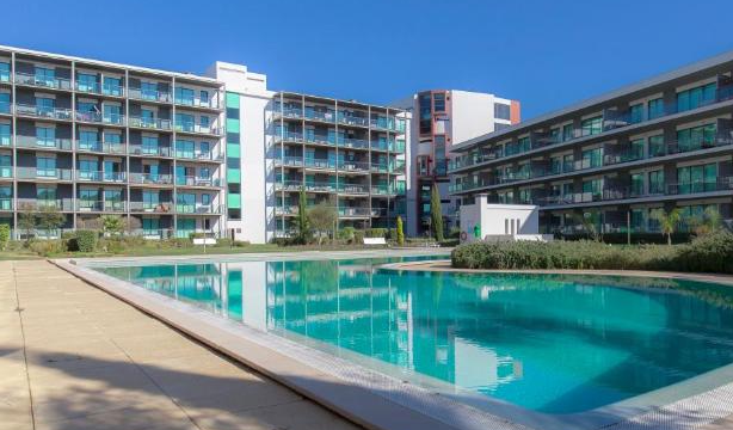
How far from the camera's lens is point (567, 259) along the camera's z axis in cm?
2027

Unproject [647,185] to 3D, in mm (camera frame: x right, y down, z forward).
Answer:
(19600, -2032, 38184)

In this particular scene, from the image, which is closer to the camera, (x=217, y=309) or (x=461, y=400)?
(x=461, y=400)

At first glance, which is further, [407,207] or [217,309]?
[407,207]

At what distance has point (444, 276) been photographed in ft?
67.0

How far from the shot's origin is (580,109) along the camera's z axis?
44832 millimetres

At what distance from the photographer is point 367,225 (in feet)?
208

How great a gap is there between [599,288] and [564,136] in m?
34.6

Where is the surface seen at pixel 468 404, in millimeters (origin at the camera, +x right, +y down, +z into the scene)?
(874, 1590, 4896)

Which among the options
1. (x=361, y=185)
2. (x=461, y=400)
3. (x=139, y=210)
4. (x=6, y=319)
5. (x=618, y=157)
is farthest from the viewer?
(x=361, y=185)

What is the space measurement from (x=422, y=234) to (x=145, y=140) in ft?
99.3

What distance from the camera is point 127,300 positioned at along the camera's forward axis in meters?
12.3

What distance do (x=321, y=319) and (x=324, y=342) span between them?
11.3ft

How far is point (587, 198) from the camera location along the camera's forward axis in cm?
4387

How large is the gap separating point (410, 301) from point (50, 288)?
869 cm

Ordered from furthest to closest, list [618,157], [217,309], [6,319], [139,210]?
[139,210] > [618,157] > [217,309] > [6,319]

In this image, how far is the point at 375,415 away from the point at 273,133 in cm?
5682

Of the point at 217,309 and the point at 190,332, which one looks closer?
the point at 190,332

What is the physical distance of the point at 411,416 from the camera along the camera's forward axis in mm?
4138

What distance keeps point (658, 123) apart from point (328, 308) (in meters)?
31.4

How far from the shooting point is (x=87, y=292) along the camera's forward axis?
1451 centimetres

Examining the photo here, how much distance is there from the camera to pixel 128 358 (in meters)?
6.90

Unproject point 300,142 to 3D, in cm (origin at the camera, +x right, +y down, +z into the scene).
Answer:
(-637, -731, 5943)
